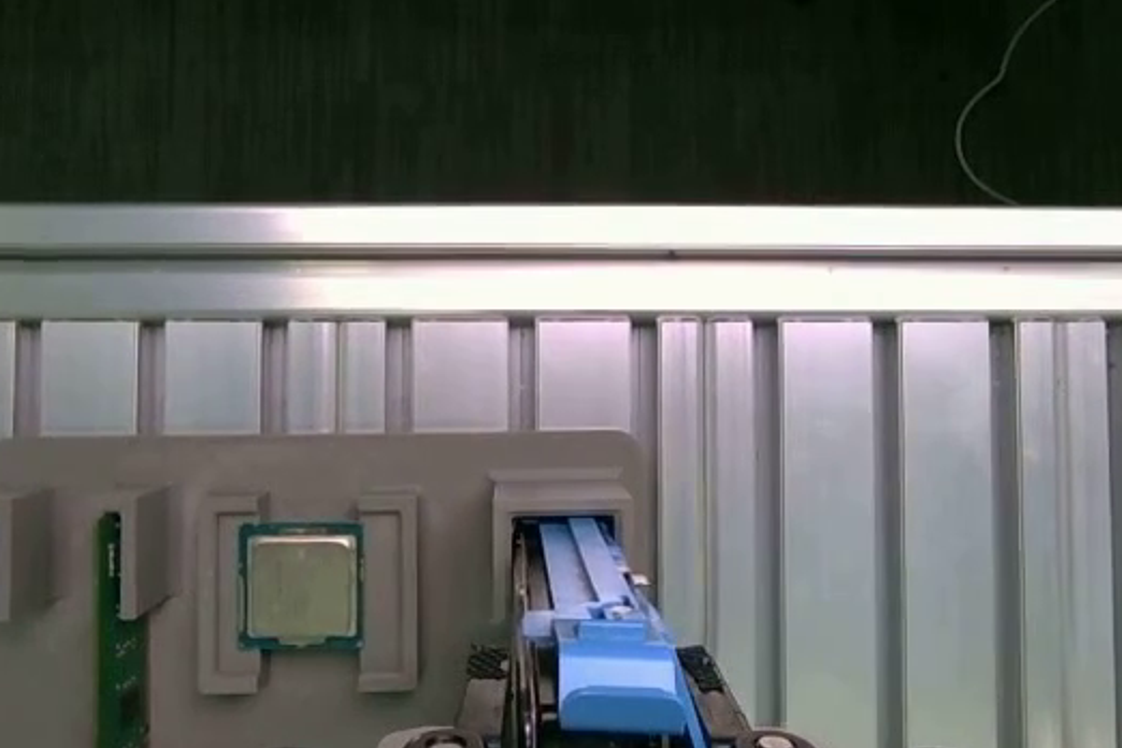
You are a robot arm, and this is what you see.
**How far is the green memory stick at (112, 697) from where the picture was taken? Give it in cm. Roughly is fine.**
24 cm.

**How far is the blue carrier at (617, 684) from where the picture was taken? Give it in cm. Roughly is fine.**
13 cm.

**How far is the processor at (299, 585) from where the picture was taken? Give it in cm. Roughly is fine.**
25 cm.

